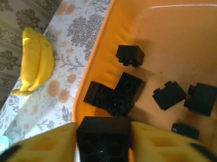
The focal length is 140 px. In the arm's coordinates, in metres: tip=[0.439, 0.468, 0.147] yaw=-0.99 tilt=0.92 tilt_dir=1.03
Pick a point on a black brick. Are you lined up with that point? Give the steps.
Black brick: pixel (101, 133)
Spot straight below the gripper: (104, 129)
Offset right in the picture ≈ 0.005 m (measured parallel to the ground, though from here the point appears left of the landing spot)
Offset up in the picture ≈ -0.002 m
Picture right, in the arm's axes = (cos(yaw), sin(yaw)) = (cos(-0.99), sin(-0.99)) = (0.549, -0.836)
Picture up, in the arm's axes = (-sin(yaw), cos(yaw)) = (0.836, 0.549)
Move = offset right × picture right + offset up × picture up = 0.005 × (0.549, -0.836) + (-0.002) × (0.836, 0.549) = (0.001, -0.005) m
New position = tip + move = (0.439, 0.468) + (0.001, -0.005) = (0.440, 0.463) m
Distance to move = √(0.001² + (-0.005)²) = 0.005 m
Lined up (within 0.02 m)? 0.005 < 0.02, so yes
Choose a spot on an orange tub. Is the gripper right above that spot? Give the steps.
Orange tub: pixel (94, 58)
Spot straight below the gripper: (104, 129)
Offset right in the picture ≈ -0.045 m
Offset up in the picture ≈ 0.092 m
Picture right, in the arm's axes = (cos(yaw), sin(yaw)) = (cos(-0.99), sin(-0.99)) = (0.549, -0.836)
Picture up, in the arm's axes = (-sin(yaw), cos(yaw)) = (0.836, 0.549)
Move = offset right × picture right + offset up × picture up = -0.045 × (0.549, -0.836) + 0.092 × (0.836, 0.549) = (0.052, 0.088) m
New position = tip + move = (0.439, 0.468) + (0.052, 0.088) = (0.491, 0.556) m
Distance to move = √(0.052² + 0.088²) = 0.102 m
Lined up (within 0.02 m)? 0.102 ≥ 0.02, so no
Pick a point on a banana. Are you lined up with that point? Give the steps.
Banana: pixel (37, 61)
Spot straight below the gripper: (104, 129)
Offset right in the picture ≈ -0.201 m
Offset up in the picture ≈ 0.135 m
Picture right, in the arm's axes = (cos(yaw), sin(yaw)) = (cos(-0.99), sin(-0.99)) = (0.549, -0.836)
Picture up, in the arm's axes = (-sin(yaw), cos(yaw)) = (0.836, 0.549)
Move = offset right × picture right + offset up × picture up = -0.201 × (0.549, -0.836) + 0.135 × (0.836, 0.549) = (0.003, 0.242) m
New position = tip + move = (0.439, 0.468) + (0.003, 0.242) = (0.442, 0.710) m
Distance to move = √(0.003² + 0.242²) = 0.242 m
Lined up (within 0.02 m)? 0.242 ≥ 0.02, so no
